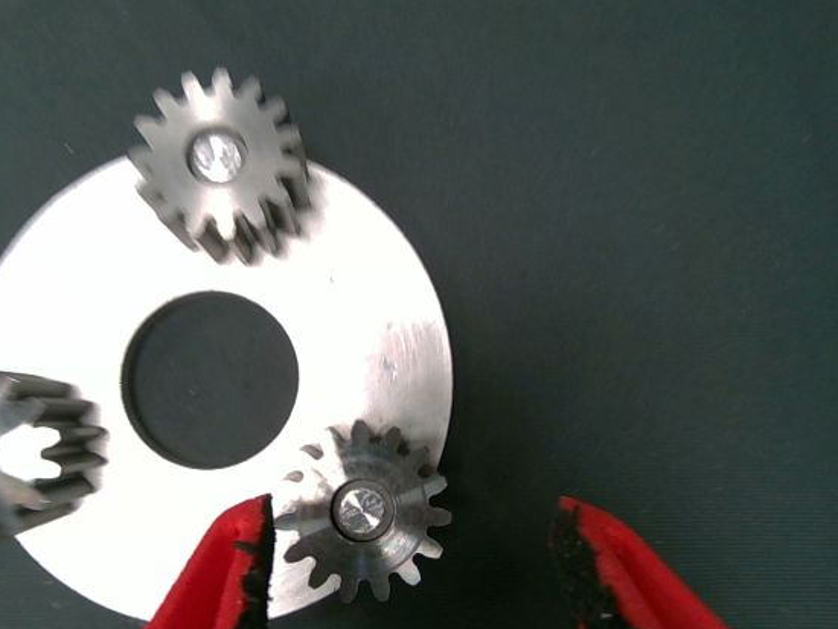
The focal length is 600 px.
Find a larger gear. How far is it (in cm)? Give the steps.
Location: (220, 163)
Edges: (194, 76), (247, 261)
Size in the image = √((247 - 194)² + (261 - 76)²) = 192 px
True size ≈ 4.6 cm
Distance from the camera = focal length × true size / size in the image = 600 × 4.6 / 192 = 14.4 cm
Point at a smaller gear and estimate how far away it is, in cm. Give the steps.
Location: (361, 517)
Edges: (344, 600), (384, 432)
Size in the image = √((384 - 344)² + (600 - 432)²) = 173 px
True size ≈ 4.0 cm
Distance from the camera = focal length × true size / size in the image = 600 × 4.0 / 173 = 13.9 cm
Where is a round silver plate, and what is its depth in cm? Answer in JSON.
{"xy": [95, 265], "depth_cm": 16.3}
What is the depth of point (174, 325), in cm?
16.9
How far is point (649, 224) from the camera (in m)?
0.178
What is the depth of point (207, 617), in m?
0.074
